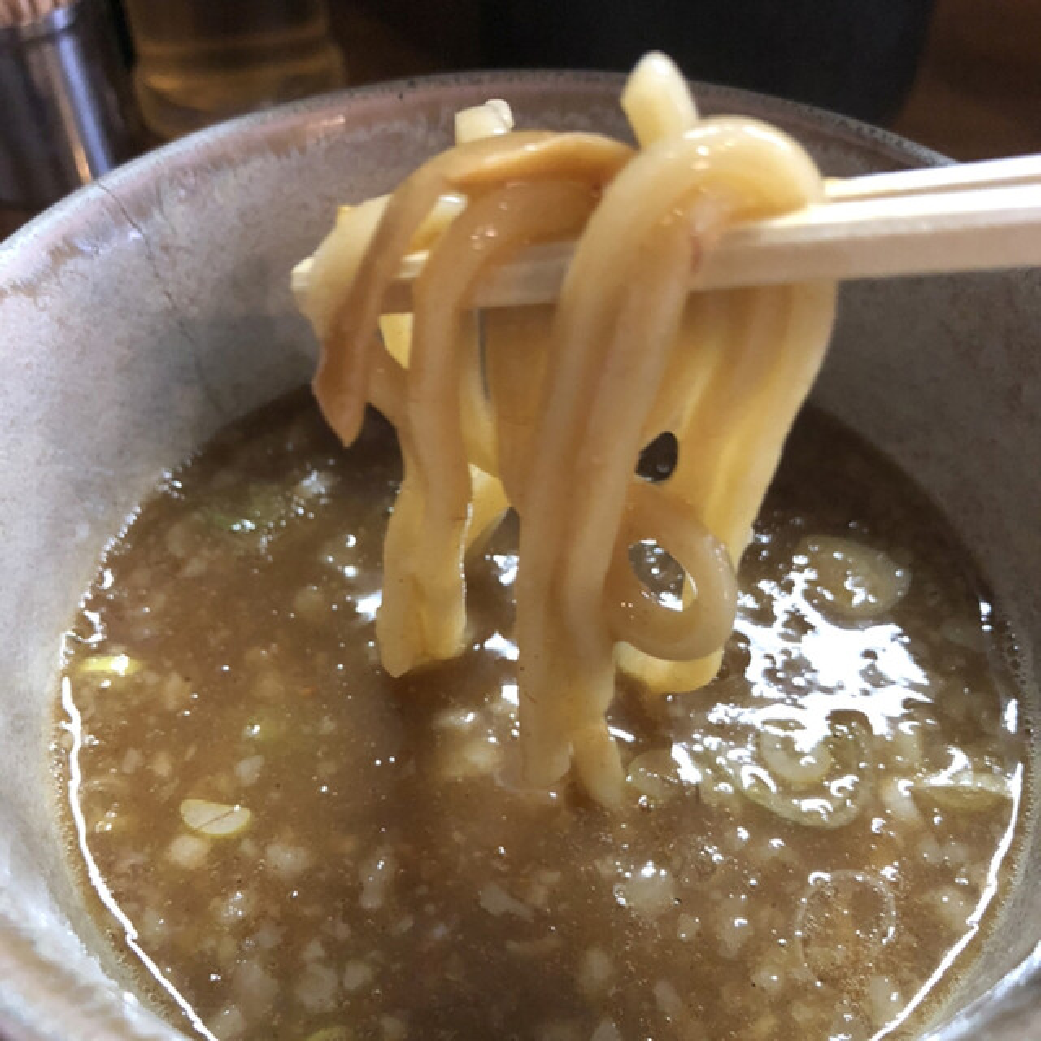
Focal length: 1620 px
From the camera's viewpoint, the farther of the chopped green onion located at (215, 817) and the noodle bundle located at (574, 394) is the chopped green onion.
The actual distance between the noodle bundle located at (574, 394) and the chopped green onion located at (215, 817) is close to 81 mm.
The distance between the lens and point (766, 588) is 246 mm.
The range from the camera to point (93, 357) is 245 mm.
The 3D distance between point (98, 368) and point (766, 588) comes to 107 mm.
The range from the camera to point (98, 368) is 247 mm.
